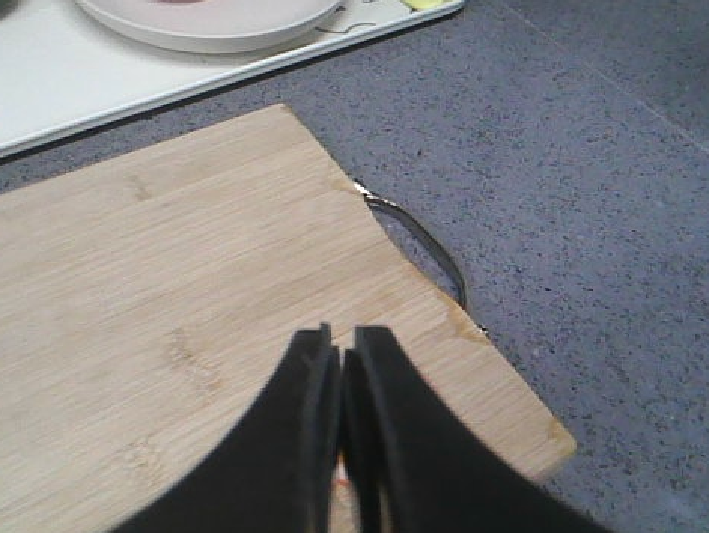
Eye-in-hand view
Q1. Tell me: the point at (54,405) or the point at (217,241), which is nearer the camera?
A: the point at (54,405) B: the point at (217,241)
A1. A: the point at (54,405)

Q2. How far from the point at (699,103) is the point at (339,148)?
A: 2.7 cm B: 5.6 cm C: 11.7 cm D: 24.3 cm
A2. D: 24.3 cm

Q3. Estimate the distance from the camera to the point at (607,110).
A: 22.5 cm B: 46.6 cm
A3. B: 46.6 cm

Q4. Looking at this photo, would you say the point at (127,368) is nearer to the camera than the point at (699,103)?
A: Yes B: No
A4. A: Yes

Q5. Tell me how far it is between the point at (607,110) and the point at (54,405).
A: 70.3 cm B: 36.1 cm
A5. B: 36.1 cm

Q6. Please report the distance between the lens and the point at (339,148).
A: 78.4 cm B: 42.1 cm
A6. B: 42.1 cm

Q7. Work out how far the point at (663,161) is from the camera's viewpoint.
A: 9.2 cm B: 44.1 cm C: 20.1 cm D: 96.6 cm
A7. B: 44.1 cm

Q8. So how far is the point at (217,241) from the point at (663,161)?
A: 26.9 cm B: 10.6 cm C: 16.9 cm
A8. A: 26.9 cm

